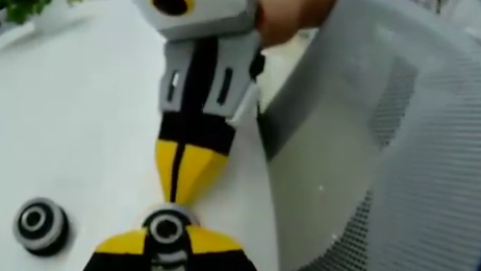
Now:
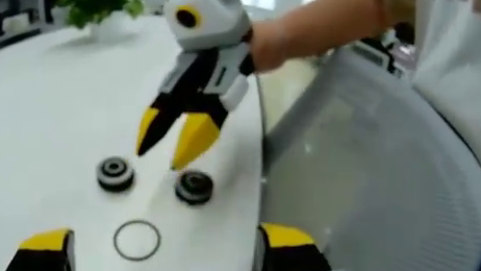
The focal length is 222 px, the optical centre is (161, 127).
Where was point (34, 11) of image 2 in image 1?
out of view
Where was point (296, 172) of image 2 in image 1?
[319, 168]
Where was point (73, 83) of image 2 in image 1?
[7, 89]
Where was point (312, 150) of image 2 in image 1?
[340, 133]
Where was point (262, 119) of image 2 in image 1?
hidden
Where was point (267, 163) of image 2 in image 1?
[270, 153]
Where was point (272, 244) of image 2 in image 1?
on the gripper
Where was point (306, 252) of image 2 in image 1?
on the gripper
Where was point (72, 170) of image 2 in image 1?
out of view
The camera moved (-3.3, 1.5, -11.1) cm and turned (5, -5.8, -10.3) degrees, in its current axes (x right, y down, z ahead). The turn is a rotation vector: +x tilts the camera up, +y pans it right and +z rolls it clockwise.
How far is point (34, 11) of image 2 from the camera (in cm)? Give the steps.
Same point in image 1: out of view, so can't triangulate
Depth: about 218.5 cm
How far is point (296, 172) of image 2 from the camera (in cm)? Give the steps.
Same point in image 1: (319, 168)
Lens distortion: too large to triangulate
Depth: about 24.8 cm
